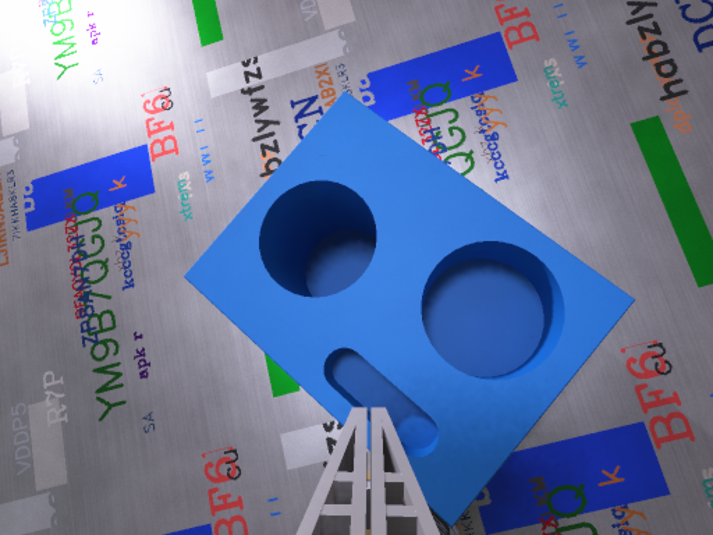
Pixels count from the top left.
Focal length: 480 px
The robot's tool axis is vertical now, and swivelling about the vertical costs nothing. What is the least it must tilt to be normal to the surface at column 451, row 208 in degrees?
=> 0
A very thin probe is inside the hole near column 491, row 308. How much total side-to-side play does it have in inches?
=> 2
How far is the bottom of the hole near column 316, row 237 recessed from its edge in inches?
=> 3
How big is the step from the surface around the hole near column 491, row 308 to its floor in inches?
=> 1
